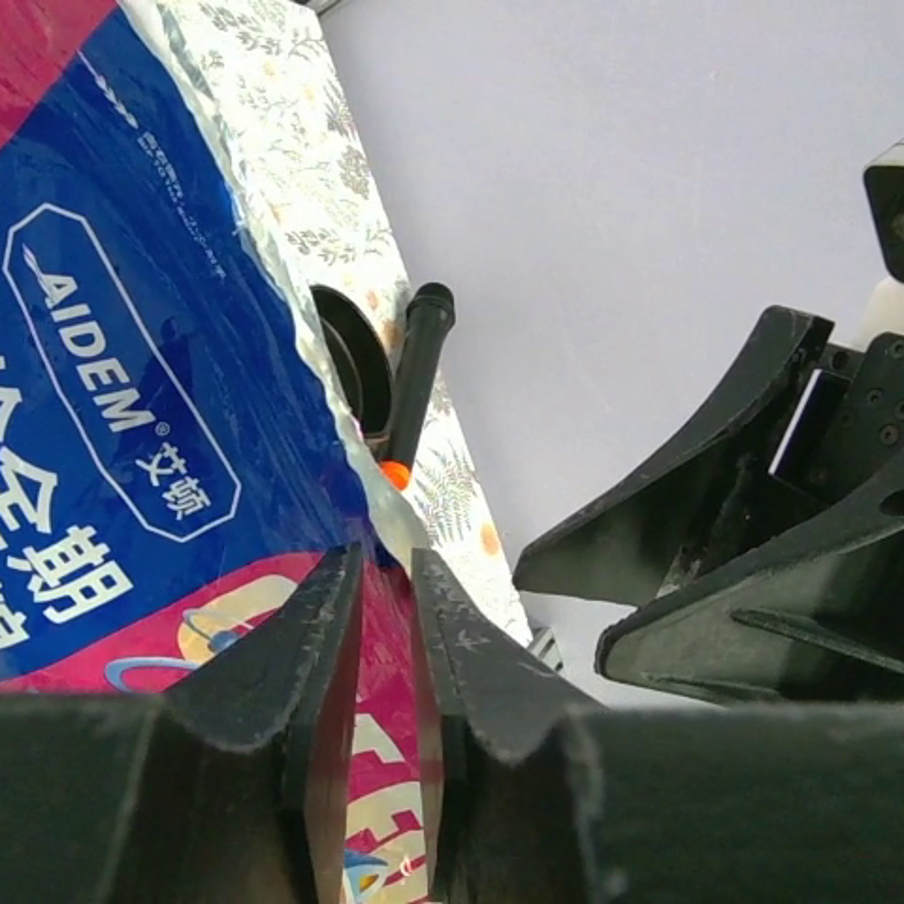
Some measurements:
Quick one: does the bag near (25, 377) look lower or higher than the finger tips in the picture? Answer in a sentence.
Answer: In the picture, the bag near (25, 377) appears higher than the finger tips.
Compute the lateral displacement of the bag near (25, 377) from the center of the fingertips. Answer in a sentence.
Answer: The TCP must translate sideways to align with the bag near (25, 377), by 3.0 inches to the left.
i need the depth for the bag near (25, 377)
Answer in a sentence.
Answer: The bag near (25, 377) has a depth from the camera of 6.8 inches.
